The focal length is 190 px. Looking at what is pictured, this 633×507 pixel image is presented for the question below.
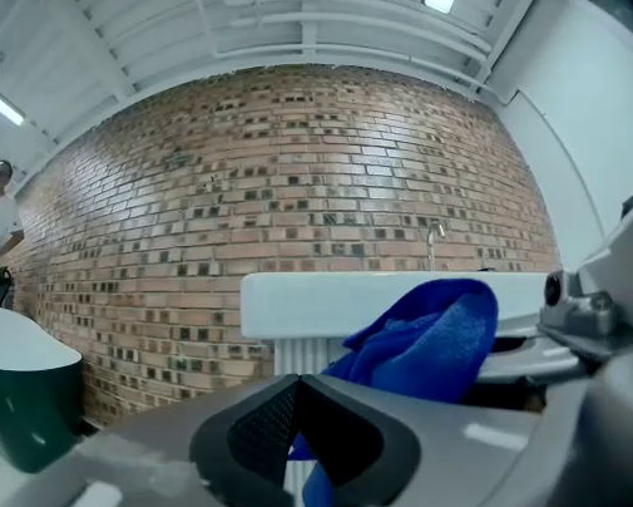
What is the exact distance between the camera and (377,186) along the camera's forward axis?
77.3 cm

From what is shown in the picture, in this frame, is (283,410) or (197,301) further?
(197,301)

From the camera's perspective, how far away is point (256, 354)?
1.809ft

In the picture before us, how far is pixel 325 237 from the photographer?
688 mm

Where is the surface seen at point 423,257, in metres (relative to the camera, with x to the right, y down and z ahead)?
(0.413, 0.009, 0.699)

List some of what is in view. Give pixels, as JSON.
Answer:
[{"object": "cloth", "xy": [424, 336]}]

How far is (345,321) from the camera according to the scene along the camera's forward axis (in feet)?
0.408

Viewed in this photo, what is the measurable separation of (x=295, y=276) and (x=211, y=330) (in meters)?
0.605

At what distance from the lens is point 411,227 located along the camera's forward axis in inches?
28.80

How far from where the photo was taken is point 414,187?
792mm

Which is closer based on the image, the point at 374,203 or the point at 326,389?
the point at 326,389

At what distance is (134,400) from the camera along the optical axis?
430 mm

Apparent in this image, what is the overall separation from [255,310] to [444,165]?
113.1 cm

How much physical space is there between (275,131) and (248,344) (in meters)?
0.944

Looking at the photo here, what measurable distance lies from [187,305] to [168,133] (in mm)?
1020

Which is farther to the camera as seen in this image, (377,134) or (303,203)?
(377,134)

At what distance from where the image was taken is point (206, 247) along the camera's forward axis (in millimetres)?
645

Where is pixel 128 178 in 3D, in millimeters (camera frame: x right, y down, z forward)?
(-1014, -458, 737)
